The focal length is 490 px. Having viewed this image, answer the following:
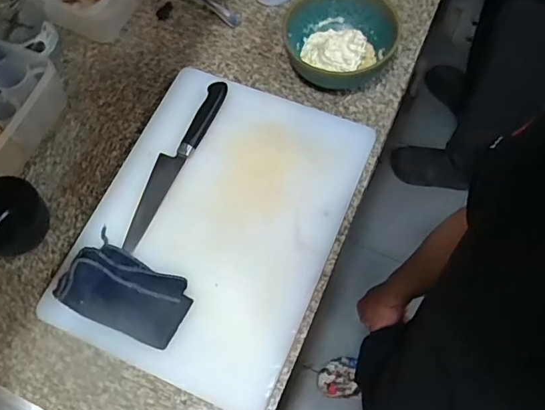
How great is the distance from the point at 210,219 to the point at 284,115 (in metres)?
0.189

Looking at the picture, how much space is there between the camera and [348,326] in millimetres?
1542

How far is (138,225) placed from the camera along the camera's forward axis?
0.621 metres

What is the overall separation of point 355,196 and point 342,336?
97.1 cm

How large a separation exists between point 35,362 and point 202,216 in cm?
26.7

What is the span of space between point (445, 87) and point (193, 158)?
1257mm

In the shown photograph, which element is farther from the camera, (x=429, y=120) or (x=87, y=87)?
(x=429, y=120)

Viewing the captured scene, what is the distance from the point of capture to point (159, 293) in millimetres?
570

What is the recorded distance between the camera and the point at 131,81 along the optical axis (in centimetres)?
74.2

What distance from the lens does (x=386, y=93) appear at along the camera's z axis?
0.719 meters

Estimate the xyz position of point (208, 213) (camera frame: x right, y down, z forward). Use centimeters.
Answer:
(-8.2, 1.0, 62.2)

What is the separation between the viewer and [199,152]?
2.154 ft

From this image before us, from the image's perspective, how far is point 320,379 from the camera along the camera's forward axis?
1.398 m

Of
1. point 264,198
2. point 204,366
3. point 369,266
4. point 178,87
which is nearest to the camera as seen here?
point 204,366

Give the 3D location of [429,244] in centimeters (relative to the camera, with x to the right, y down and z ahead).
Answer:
(19.3, 4.9, 60.2)

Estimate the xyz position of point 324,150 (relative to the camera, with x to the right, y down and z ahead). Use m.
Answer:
(0.072, -0.075, 0.677)

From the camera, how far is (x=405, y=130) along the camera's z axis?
166.9 centimetres

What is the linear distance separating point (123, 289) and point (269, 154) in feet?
0.853

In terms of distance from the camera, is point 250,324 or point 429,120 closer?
point 250,324

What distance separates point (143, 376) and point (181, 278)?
122 millimetres

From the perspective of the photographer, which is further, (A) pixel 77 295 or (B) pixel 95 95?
(B) pixel 95 95

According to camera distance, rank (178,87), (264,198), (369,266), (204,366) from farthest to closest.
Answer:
1. (369,266)
2. (178,87)
3. (264,198)
4. (204,366)

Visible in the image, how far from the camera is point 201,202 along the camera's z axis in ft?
2.055
